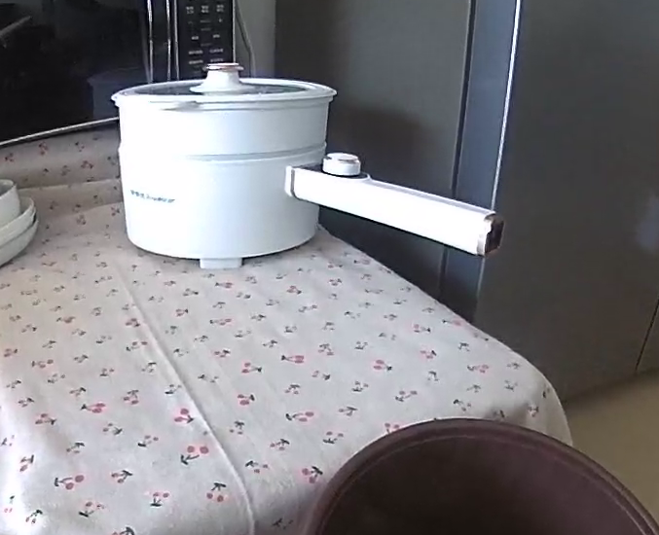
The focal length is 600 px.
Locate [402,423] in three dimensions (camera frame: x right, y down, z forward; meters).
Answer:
(0.048, 0.100, 0.378)

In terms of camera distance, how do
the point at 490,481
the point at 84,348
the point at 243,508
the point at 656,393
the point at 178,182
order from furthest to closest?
1. the point at 656,393
2. the point at 178,182
3. the point at 84,348
4. the point at 490,481
5. the point at 243,508

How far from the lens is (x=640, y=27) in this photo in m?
0.622

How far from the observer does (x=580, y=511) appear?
0.364 m

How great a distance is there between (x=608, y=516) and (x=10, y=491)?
15.45 inches

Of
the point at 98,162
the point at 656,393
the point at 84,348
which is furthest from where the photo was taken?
the point at 656,393

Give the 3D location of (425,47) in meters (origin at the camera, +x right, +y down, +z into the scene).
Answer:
(0.112, -0.271, 0.683)

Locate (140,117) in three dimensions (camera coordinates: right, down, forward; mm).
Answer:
(-179, -156, 560)

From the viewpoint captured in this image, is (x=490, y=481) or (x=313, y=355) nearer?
(x=490, y=481)

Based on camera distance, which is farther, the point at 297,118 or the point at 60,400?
the point at 297,118

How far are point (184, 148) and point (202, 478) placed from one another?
0.339 m

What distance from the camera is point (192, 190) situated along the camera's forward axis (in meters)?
0.571

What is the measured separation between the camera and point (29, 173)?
71.9 centimetres

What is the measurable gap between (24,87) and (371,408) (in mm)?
581

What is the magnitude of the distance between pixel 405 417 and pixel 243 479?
12.0 centimetres

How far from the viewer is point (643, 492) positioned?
738 millimetres

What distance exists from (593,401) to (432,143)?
523mm

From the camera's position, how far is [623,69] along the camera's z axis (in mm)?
638

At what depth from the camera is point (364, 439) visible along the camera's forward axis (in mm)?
361

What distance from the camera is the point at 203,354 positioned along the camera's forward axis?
450mm

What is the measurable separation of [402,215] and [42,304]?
0.342 metres

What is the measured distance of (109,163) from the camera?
2.554 ft

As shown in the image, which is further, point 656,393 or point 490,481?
point 656,393
